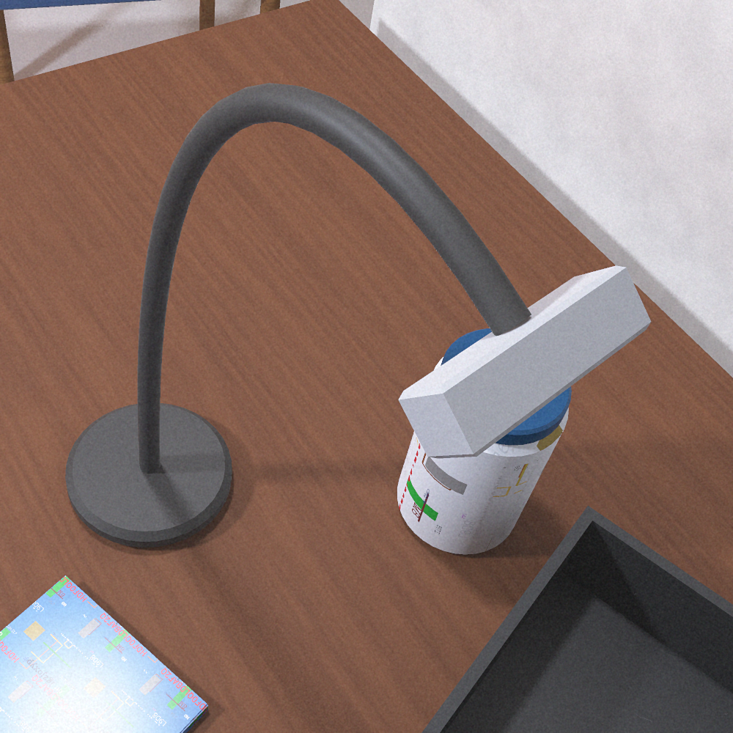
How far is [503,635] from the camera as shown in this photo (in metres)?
0.609

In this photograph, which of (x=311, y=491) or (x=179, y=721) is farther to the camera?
(x=311, y=491)

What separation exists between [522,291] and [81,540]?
422mm

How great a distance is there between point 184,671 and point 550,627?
0.800 feet

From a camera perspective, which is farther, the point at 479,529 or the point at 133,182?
the point at 133,182

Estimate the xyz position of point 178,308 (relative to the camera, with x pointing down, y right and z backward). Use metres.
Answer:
(-0.046, -0.150, -0.825)

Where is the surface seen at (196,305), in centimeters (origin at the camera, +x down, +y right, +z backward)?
(-4.9, -13.7, -83.0)

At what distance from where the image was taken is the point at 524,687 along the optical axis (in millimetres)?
667

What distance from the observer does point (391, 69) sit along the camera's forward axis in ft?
3.471

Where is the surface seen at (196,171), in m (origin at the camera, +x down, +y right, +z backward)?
(-0.085, -0.074, -0.450)

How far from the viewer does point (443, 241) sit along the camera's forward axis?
1.107 feet

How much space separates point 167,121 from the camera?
961 mm

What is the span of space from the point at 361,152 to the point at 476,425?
0.103 metres

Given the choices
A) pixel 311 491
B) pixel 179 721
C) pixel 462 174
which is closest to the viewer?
pixel 179 721

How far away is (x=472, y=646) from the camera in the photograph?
68.3 centimetres

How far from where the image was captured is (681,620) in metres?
0.673

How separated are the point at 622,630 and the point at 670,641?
3.1 centimetres

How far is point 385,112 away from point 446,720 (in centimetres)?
62.8

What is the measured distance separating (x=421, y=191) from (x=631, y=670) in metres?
0.461

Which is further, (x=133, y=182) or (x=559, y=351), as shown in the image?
(x=133, y=182)

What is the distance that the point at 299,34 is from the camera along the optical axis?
1.072 m

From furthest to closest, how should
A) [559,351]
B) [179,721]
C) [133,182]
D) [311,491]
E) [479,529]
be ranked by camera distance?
[133,182] > [311,491] > [479,529] > [179,721] > [559,351]

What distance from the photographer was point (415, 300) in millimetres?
866
